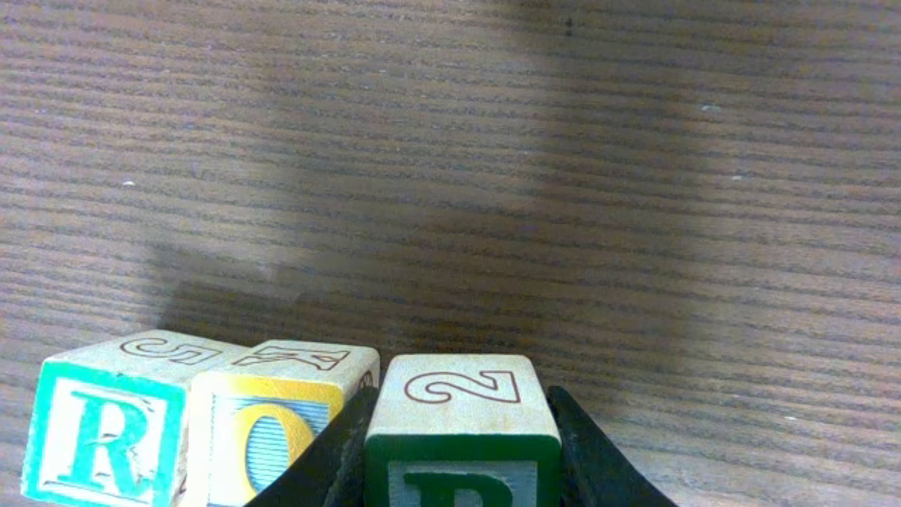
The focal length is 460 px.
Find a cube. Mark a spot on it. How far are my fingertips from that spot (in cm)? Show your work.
Where the fingertips would meet: at (449, 416), depth ~ 9.5 cm
Cube: at (461, 437), depth ~ 6.9 cm
Ahead = object depth - fingertip depth = 6.9 - 9.5 = -2.6 cm
Right of the fingertips ~ 0.2 cm
Down from the fingertips ~ -0.6 cm
Straight-line distance = sqrt(ahead**2 + right**2 + down**2) = sqrt((-2.6)**2 + 0.2**2 + (-0.6)**2) = 2.7 cm
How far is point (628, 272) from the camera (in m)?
0.109
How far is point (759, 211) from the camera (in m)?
0.107
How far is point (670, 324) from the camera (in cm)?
10.9
